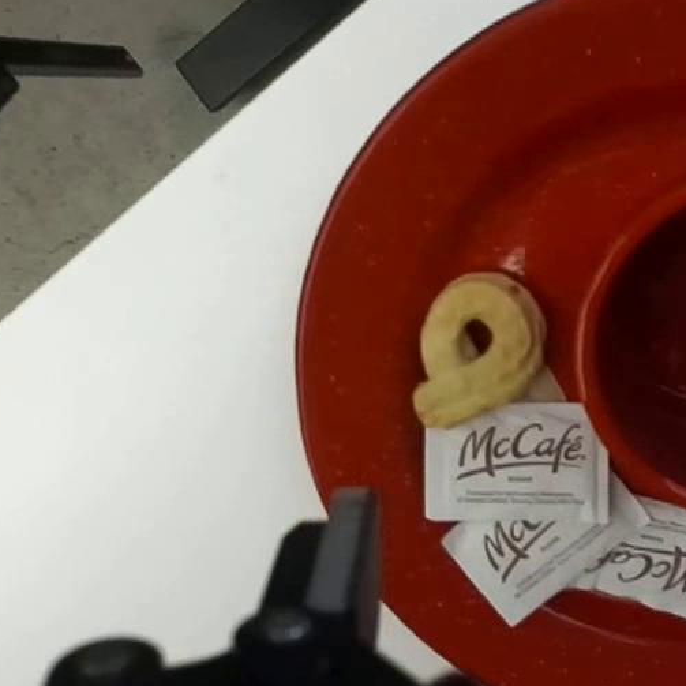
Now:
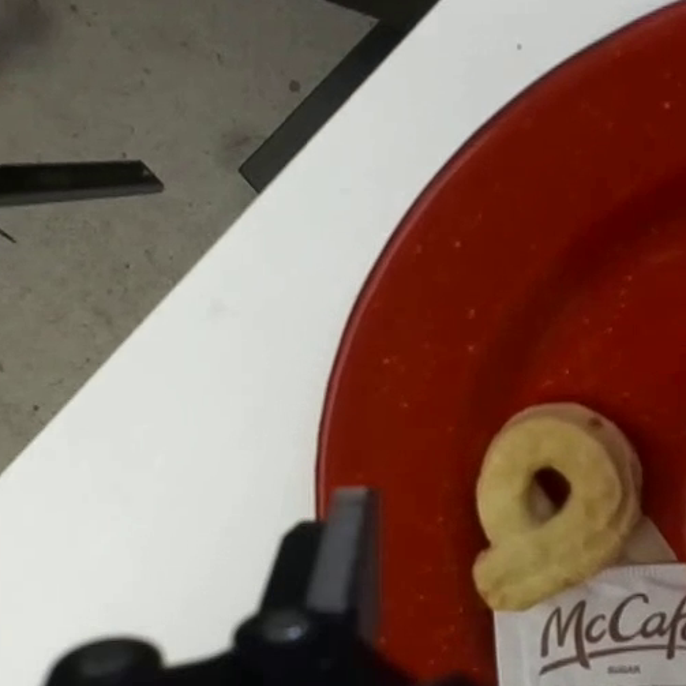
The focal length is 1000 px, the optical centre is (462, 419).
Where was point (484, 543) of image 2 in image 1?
[423, 376]
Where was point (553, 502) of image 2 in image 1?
[477, 347]
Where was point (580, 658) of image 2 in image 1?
[488, 468]
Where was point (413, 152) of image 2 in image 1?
[392, 66]
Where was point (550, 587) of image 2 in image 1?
[470, 411]
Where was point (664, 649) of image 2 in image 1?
[551, 465]
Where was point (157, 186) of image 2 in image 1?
[136, 71]
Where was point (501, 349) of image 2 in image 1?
[448, 226]
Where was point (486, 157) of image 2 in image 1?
[451, 76]
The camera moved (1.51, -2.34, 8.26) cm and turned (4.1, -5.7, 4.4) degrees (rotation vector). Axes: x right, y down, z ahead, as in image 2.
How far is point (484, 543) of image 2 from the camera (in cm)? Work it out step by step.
Match in image 1: (423, 376)
Lens distortion: small
Without the rotation = (423, 376) rotated by (-4.1, 5.7, -4.4) degrees = (522, 447)
Disparity in y = 447 − 543 = -96 px
Pixels from centre = 447 − 419 = 28 px
Depth = (focal length × move down − pixels from centre × move ahead) / disparity = (1000 × (-2.34) − 28 × 8.26) / (-96) = (-2340 − 231.28) / (-96) = -2571.28 / (-96) = 26.8 cm
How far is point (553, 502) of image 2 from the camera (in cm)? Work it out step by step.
Match in image 1: (477, 347)
Lens distortion: small
Without the rotation = (477, 347) rotated by (-4.1, 5.7, -4.4) degrees = (574, 414)
Disparity in y = 414 − 502 = -88 px
Pixels from centre = 414 − 419 = -5 px
Depth = (focal length × move down − pixels from centre × move ahead) / disparity = (1000 × (-2.34) − (-5) × 8.26) / (-88) = (-2340 − (-41.3)) / (-88) = -2298.7 / (-88) = 26.1 cm
